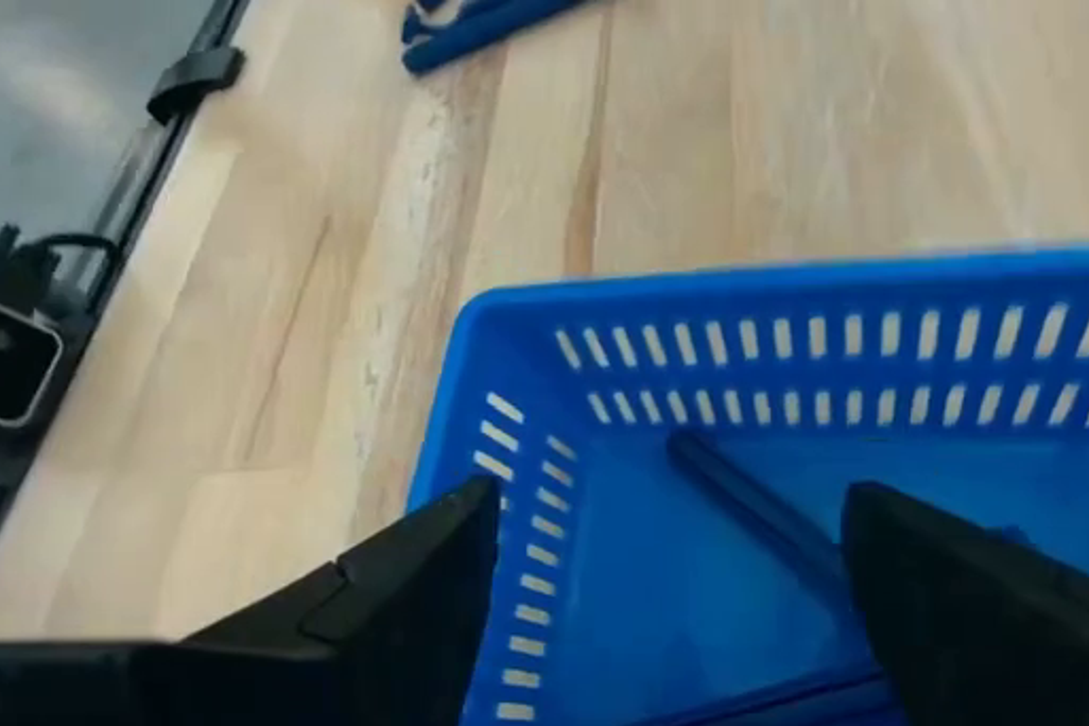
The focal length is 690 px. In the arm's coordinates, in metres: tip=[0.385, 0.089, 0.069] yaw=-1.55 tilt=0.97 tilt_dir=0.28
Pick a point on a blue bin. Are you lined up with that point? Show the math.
Blue bin: pixel (1034, 385)
Spot straight below the gripper: (743, 603)
Offset right in the image ~ 0.068 m
Offset up in the image ~ 0.033 m
Image right, in the arm's axes = (cos(yaw), sin(yaw)) = (cos(-1.55), sin(-1.55)) = (0.021, -1.000)
Image up, in the arm's axes = (-sin(yaw), cos(yaw)) = (1.000, 0.021)
Move = offset right * image right + offset up * image up = 0.068 * (0.021, -1.000) + 0.033 * (1.000, 0.021) = (0.034, -0.067) m
Goal = tip + move = (0.385, 0.089) + (0.034, -0.067) = (0.419, 0.022) m
Length of the move = sqrt(0.034**2 + (-0.067)**2) = 0.075 m
Lined up (within 0.02 m)? 0.075 >= 0.02, so no
